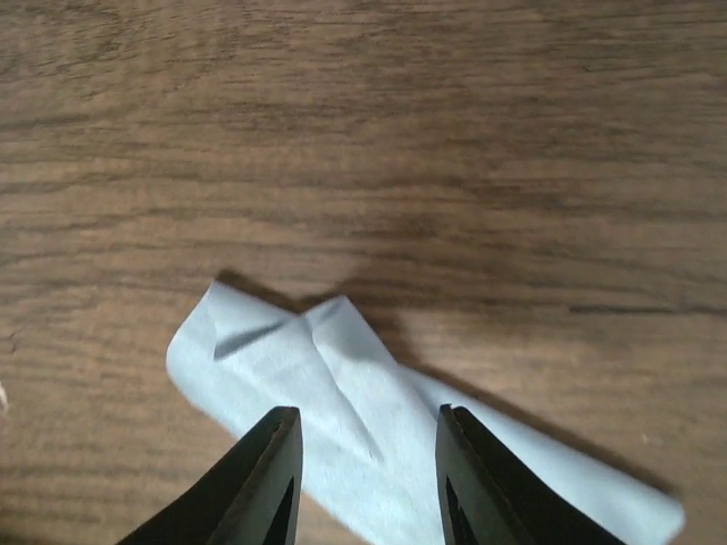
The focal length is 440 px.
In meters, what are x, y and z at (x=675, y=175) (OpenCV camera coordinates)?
(0.073, -0.023, 0.103)

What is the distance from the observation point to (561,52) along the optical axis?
0.10 meters

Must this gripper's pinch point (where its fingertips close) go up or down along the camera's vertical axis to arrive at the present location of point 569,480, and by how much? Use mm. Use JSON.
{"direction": "down", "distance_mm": 25}

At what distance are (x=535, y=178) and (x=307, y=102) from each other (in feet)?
0.20

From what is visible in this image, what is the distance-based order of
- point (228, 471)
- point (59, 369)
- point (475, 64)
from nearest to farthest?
1. point (228, 471)
2. point (475, 64)
3. point (59, 369)

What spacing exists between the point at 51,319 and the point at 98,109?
0.231 ft

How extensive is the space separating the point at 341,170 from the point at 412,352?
0.176ft

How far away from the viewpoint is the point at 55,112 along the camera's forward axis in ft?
0.42

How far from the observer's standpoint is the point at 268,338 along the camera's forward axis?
0.13 m

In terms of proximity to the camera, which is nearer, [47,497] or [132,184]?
[132,184]

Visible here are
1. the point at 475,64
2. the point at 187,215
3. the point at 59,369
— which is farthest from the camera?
the point at 59,369

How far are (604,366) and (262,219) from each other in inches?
3.93

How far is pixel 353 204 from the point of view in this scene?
0.12 meters

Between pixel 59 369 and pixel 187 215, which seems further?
pixel 59 369

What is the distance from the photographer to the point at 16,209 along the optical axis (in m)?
0.14

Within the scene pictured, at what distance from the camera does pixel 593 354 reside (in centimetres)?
11.6

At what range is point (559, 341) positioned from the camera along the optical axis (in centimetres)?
11.6

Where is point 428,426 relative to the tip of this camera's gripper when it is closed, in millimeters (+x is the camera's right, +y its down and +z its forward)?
(18, 9, 30)

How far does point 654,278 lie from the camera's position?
0.11 metres

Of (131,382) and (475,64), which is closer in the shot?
(475,64)

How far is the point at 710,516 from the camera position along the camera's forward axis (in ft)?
0.39

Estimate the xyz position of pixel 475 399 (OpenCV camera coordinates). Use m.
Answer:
(0.032, 0.036, 0.124)

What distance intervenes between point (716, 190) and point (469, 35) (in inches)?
2.66

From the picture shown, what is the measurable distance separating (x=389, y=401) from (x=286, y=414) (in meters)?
0.04

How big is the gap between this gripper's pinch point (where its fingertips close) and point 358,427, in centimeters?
3.5

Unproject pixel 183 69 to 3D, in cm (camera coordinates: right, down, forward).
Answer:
(-4.8, -5.4, 11.8)

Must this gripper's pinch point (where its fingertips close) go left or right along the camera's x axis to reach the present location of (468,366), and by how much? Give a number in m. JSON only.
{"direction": "right", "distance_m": 0.028}
